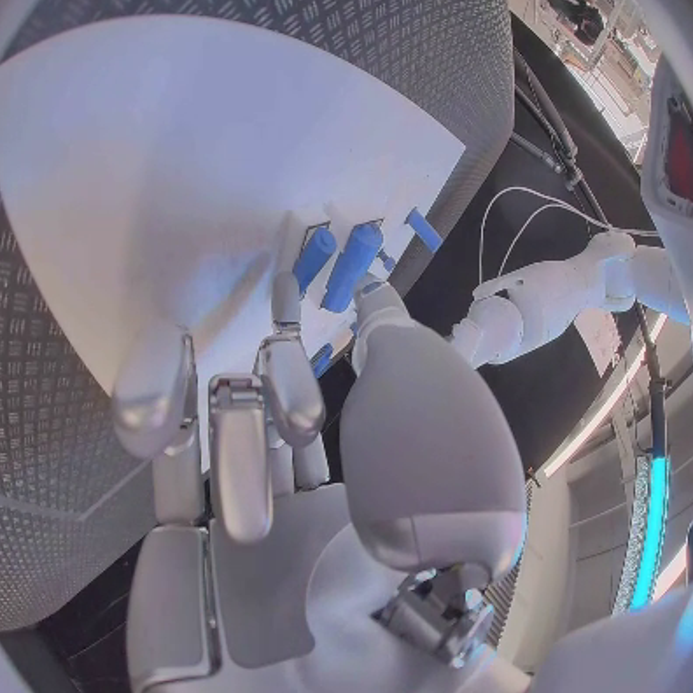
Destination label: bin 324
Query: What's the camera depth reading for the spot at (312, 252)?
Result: roughly 0.118 m
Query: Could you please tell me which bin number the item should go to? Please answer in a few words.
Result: Bin 324
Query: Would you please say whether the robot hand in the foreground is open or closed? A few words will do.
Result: Partly open
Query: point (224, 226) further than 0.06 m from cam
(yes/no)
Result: yes
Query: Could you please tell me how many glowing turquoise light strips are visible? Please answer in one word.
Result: One
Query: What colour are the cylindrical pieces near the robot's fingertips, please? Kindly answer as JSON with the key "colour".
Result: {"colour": "blue"}
